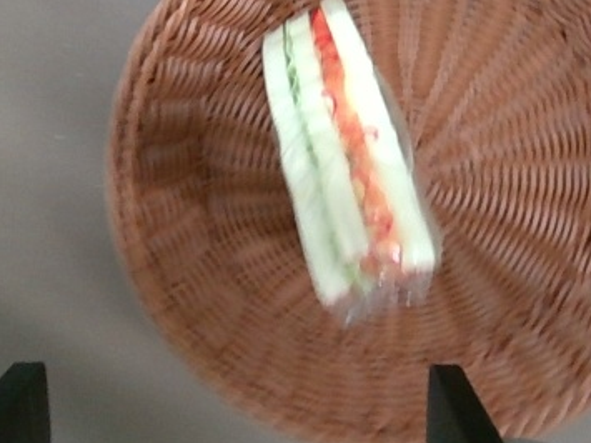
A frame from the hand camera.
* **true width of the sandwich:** 0.053m
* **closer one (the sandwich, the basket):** the sandwich
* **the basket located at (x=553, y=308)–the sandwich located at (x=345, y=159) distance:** 0.164m
